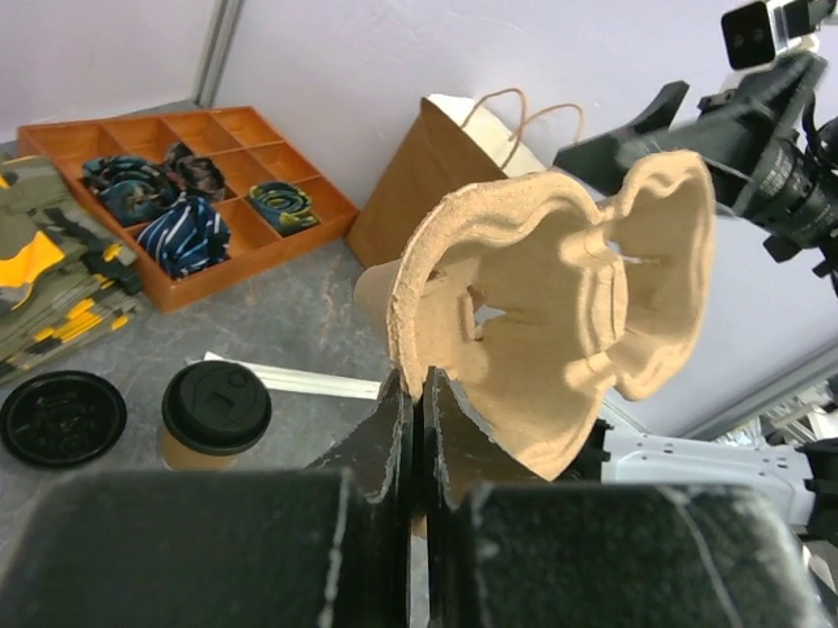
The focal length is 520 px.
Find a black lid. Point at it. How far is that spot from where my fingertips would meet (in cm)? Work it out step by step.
Where the fingertips would meet: pixel (421, 380), depth ≈ 14.9 cm
Black lid: pixel (216, 404), depth ≈ 42.1 cm
Forward = object depth - fingertip depth = 42.1 - 14.9 = 27.2 cm
Right of the fingertips ≈ -17.1 cm
Down from the fingertips ≈ 5.5 cm
Distance = sqrt(forward^2 + right^2 + down^2) = sqrt(27.2^2 + (-17.1)^2 + 5.5^2) = 32.6 cm
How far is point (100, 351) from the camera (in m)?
0.503
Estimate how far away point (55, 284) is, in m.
0.483
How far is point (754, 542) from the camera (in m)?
0.031
